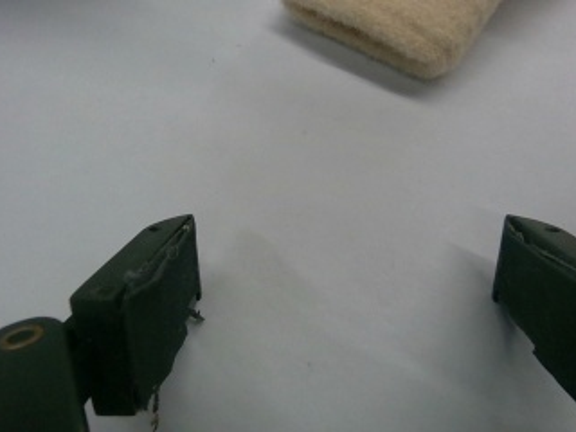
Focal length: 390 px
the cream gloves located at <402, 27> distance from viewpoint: 12.3 centimeters.
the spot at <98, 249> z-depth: 11.4 centimeters.
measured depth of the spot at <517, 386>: 9.0 centimeters.
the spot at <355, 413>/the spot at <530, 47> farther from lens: The spot at <530, 47>.
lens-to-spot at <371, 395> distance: 9.1 centimeters.
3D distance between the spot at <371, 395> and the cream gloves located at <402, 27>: 10.9 centimeters.
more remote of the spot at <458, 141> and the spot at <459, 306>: The spot at <458, 141>.
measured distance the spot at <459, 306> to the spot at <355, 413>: 3.8 centimeters.
